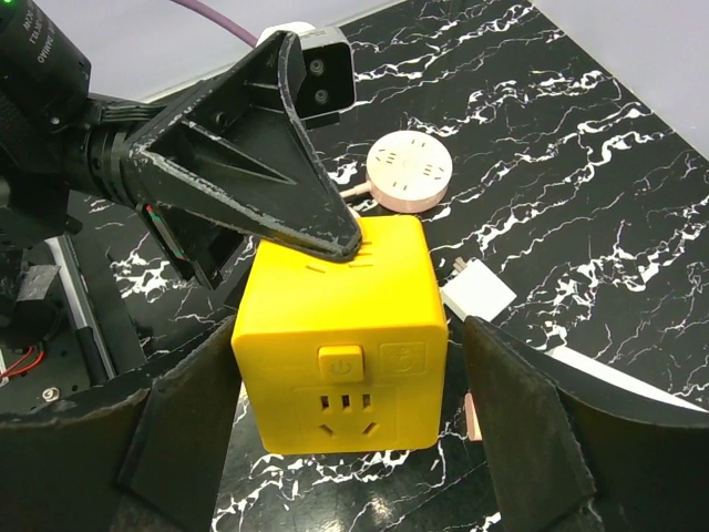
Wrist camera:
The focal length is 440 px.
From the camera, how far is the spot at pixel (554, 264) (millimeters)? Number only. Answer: 487
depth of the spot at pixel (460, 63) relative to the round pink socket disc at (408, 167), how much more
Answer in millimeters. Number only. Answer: 109
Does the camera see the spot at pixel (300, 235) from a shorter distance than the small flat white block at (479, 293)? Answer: yep
